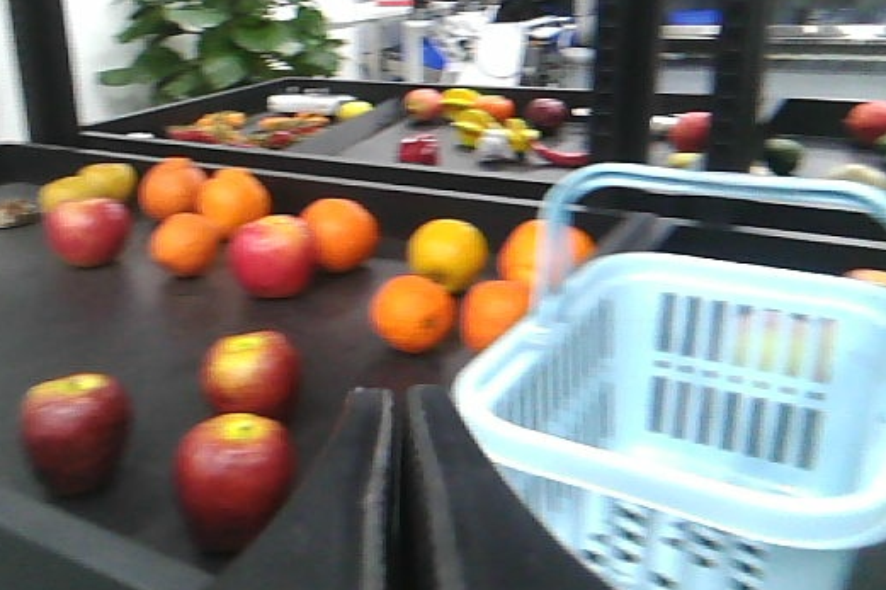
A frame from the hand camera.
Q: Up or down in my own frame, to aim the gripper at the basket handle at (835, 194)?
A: down
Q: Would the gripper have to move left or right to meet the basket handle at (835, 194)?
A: right
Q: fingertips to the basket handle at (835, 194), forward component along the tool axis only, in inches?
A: 10.7 inches
